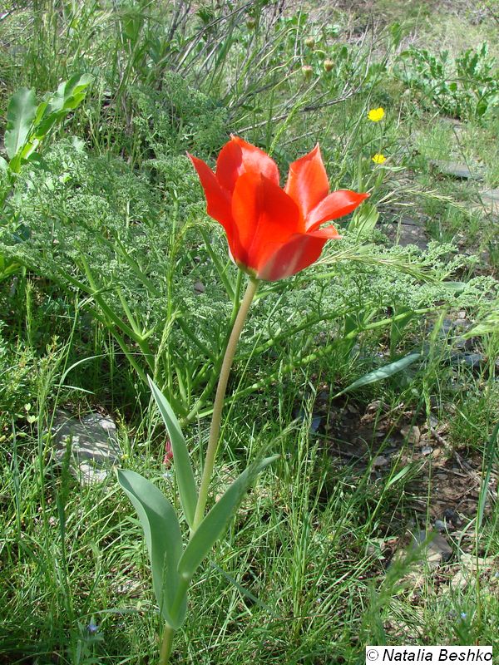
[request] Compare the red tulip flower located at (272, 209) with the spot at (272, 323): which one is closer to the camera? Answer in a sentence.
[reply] The red tulip flower located at (272, 209) sits closer.
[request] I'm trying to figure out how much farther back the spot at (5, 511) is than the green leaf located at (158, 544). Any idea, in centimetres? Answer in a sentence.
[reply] The gap is 14.4 centimetres.
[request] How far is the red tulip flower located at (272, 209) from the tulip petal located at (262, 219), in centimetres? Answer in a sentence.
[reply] It comes to 0.8 centimetres.
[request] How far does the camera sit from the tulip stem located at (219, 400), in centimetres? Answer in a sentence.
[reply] It's roughly 48.5 centimetres from the lens.
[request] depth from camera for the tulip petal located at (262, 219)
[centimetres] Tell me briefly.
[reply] Depth: 45.6 centimetres.
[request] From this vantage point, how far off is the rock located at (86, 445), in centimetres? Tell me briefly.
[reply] Depth: 71.7 centimetres.
